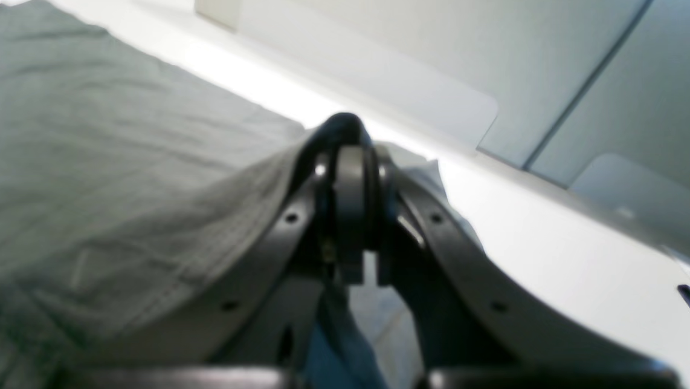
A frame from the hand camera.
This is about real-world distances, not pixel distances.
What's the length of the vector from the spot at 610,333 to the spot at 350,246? Approximately 36.9 centimetres.
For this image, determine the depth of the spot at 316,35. 63.8 centimetres.
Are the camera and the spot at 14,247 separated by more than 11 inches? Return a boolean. False
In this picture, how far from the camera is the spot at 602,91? It's roughly 56.6 centimetres from the lens.
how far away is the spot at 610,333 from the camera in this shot 32.0 centimetres or so.
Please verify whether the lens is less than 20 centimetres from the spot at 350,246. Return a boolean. True
